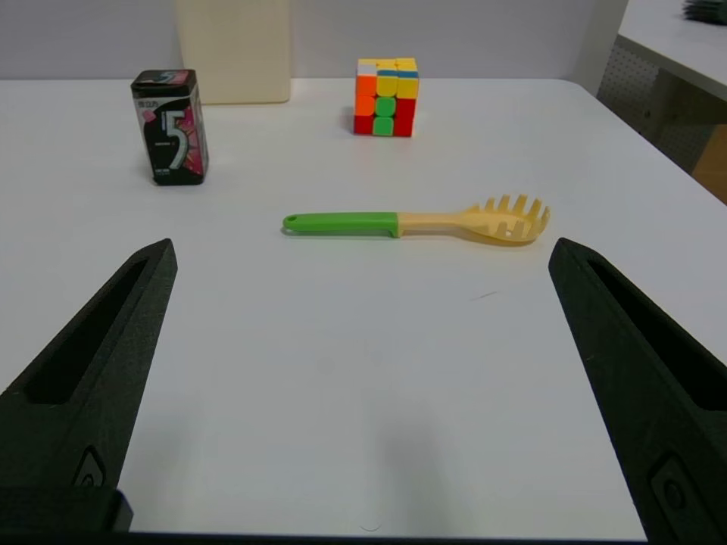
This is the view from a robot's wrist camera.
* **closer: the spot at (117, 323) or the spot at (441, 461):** spot at (117, 323)
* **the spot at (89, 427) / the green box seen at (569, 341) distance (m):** Not visible
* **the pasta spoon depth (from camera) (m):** 0.333
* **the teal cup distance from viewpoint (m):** Not in this picture
